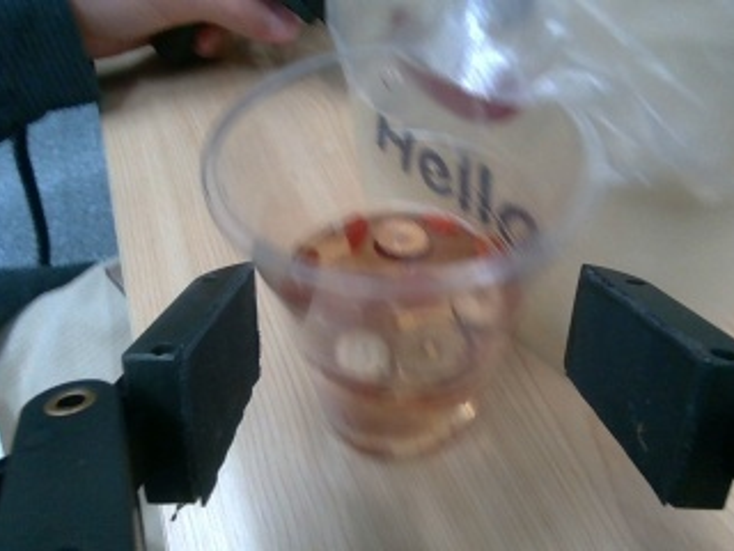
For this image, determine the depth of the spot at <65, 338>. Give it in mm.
218 mm.
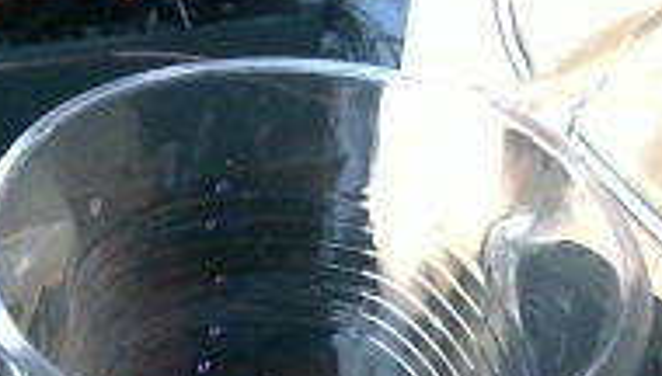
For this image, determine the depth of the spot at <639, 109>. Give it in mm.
179 mm.
